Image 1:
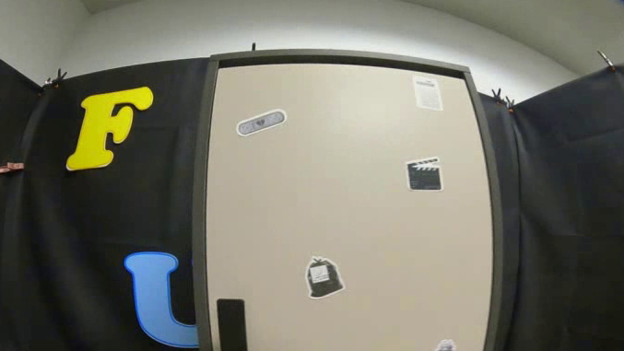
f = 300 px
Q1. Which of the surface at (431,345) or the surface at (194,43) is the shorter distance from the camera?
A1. the surface at (431,345)

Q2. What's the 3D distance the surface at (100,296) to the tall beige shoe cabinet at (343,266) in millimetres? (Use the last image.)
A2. 747 millimeters

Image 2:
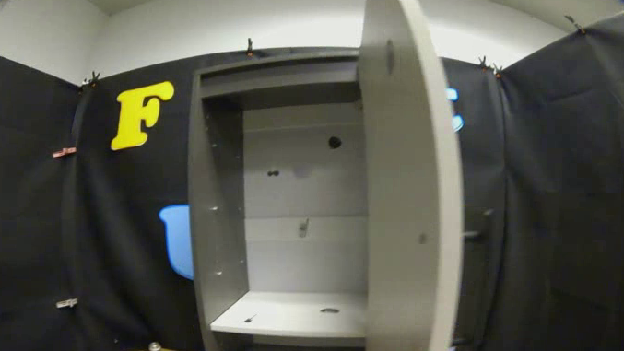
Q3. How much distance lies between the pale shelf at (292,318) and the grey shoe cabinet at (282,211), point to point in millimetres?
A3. 345 millimeters

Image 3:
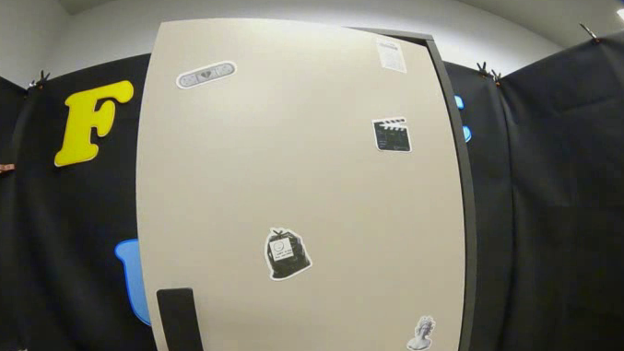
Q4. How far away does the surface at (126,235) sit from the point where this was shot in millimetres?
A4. 676 millimeters

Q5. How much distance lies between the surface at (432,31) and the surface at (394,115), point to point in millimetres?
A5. 1075 millimeters

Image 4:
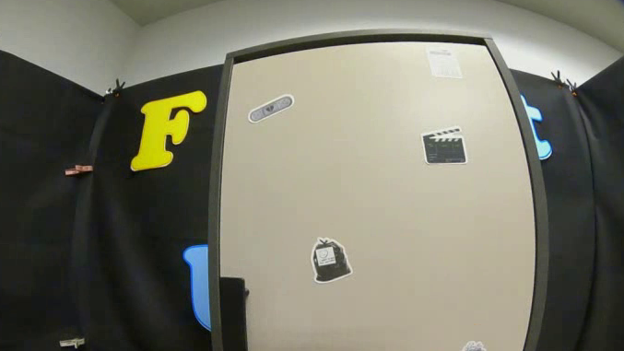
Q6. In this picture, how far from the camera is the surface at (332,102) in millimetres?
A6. 342 millimeters

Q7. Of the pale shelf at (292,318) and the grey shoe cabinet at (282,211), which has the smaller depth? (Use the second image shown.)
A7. the pale shelf

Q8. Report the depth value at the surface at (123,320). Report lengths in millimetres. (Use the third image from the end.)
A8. 879 millimeters

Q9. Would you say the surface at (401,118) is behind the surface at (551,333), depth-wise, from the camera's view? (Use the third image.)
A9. no

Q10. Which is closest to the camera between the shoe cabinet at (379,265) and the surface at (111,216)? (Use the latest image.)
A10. the shoe cabinet at (379,265)

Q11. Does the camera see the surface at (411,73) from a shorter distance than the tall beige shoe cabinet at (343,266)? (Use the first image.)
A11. no

